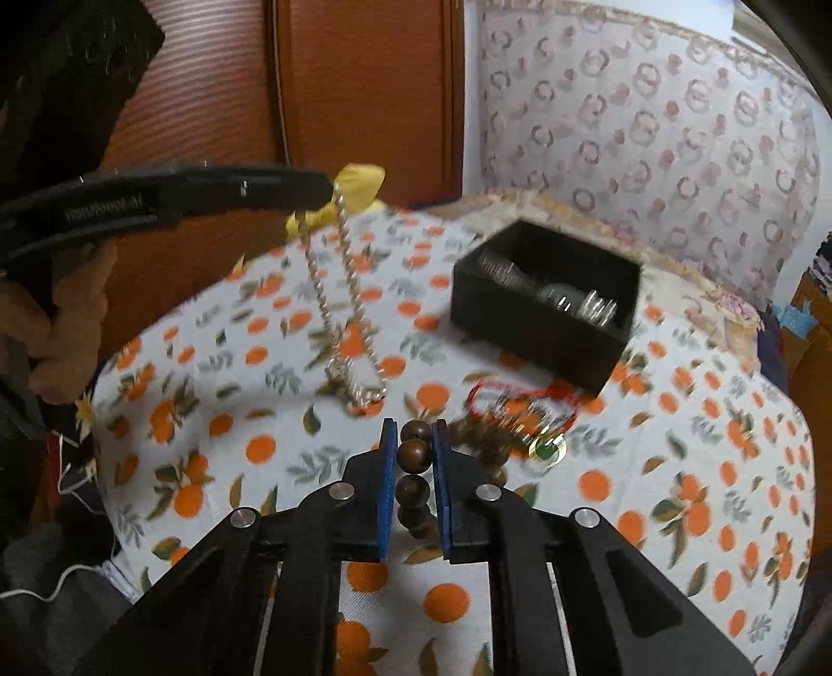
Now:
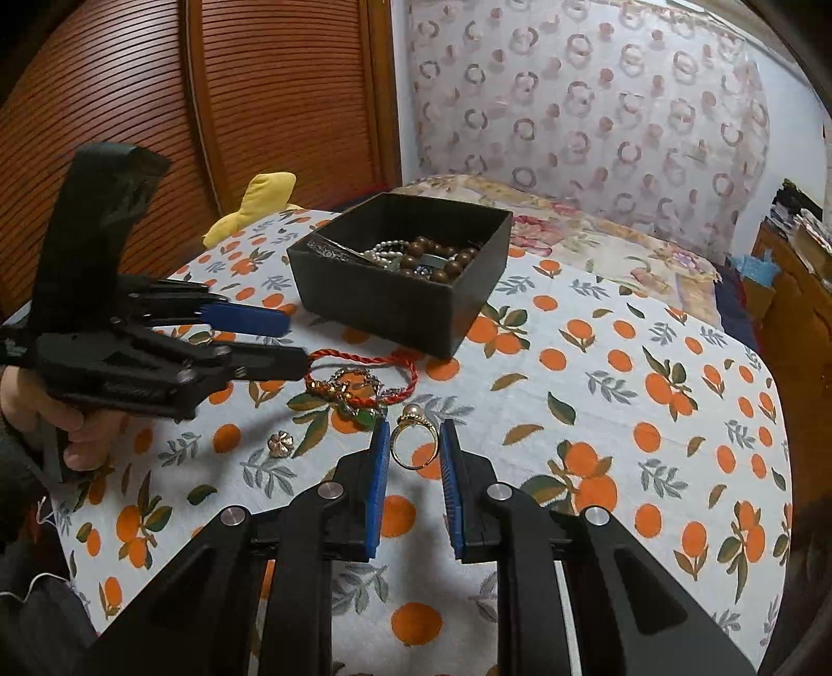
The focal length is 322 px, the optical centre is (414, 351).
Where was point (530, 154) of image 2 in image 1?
[592, 177]
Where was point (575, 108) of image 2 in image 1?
[640, 137]
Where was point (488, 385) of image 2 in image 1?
[627, 421]
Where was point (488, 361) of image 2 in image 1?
[625, 399]
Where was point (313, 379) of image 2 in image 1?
[477, 401]
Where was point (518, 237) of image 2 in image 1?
hidden
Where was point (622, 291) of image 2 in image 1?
[708, 345]
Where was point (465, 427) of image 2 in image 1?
[615, 457]
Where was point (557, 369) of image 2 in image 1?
[672, 411]
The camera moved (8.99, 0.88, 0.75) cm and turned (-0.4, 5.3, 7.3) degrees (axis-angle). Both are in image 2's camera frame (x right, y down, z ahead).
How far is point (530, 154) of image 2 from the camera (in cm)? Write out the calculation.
In image 1: (592, 177)
Lens distortion: too large to triangulate
Depth by eye ≈ 159.6 cm
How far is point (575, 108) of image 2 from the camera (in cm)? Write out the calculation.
In image 1: (640, 137)
Lens distortion: too large to triangulate
Depth by eye ≈ 125.1 cm
